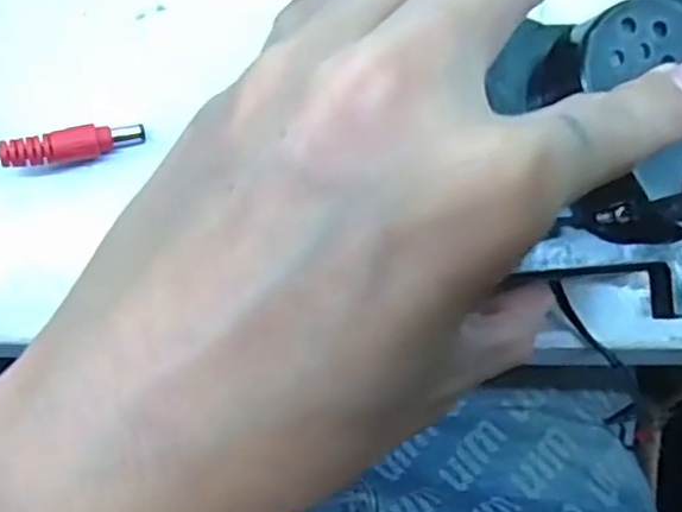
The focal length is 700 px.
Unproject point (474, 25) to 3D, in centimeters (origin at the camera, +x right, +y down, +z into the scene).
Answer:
(2.0, -3.7, 12.8)

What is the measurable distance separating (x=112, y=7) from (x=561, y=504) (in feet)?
1.15

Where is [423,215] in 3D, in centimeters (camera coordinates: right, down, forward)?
(1.0, -0.5, 10.8)

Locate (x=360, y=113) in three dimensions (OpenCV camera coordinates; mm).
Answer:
(2, -21, 110)

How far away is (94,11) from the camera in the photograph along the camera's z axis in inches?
8.59

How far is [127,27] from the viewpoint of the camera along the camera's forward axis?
0.719 feet

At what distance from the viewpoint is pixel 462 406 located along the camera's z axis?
1.440 ft

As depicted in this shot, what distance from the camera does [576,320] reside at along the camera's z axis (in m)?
0.23

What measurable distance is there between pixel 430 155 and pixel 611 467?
14.69 inches

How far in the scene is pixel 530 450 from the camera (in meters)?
0.43

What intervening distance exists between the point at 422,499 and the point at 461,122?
32.0cm

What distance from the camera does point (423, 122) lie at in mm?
110

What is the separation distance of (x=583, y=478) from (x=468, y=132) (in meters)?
0.36

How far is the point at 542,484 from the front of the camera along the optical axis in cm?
42.0

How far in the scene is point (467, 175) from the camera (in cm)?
10.8

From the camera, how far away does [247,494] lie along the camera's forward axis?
0.374 ft
